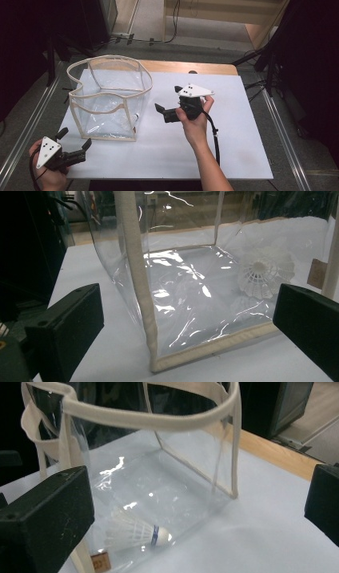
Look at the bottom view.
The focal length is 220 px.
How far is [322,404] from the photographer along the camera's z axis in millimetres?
2185

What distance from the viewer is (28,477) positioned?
1.427ft

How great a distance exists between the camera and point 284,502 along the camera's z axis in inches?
13.09

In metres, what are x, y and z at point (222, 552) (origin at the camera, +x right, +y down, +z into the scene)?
(0.069, 0.099, 0.279)

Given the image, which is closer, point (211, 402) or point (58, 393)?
point (58, 393)

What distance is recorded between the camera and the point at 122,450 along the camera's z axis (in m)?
0.484

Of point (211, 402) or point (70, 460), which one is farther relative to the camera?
point (211, 402)

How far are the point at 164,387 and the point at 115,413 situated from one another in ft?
0.810

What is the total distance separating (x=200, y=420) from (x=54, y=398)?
0.188 metres

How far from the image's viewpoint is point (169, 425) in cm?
13.5

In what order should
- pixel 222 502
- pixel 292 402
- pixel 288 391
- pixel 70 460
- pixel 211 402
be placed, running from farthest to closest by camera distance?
pixel 292 402 > pixel 288 391 > pixel 222 502 > pixel 211 402 > pixel 70 460

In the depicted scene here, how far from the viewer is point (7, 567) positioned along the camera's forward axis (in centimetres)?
5.9

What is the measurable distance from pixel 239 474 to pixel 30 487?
1.256 feet

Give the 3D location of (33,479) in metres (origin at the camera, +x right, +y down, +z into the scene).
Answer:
(-0.259, 0.004, 0.428)

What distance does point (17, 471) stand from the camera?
1.550ft

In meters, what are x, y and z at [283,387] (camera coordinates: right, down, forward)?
(0.756, -0.599, 1.371)

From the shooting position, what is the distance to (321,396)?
2.329 m

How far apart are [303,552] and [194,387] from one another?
27.5 cm

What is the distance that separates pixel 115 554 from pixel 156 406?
9.98 inches

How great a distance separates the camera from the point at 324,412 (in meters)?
2.044

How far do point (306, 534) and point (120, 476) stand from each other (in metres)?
0.321

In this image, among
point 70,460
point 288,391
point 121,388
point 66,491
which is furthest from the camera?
point 288,391

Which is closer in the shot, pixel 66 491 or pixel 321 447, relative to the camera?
pixel 66 491
